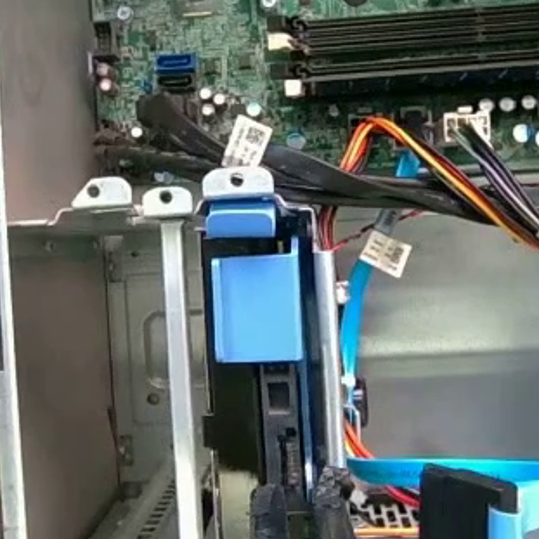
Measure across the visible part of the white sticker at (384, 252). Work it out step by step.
Real size ≈ 1.7 cm
Opposite edges: (366, 245), (406, 262)
Size in the image = √((406 - 366)² + (262 - 245)²) = 43 px
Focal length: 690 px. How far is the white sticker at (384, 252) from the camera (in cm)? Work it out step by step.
Distance from the camera = focal length × real size / size in the image = 690 × 1.7 / 43 = 27.3 cm
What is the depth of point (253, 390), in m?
0.174
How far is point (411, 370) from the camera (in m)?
0.323
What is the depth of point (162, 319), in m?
0.329
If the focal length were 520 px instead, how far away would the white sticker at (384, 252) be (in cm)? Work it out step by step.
Distance from the camera = focal length × real size / size in the image = 520 × 1.7 / 43 = 20.6 cm
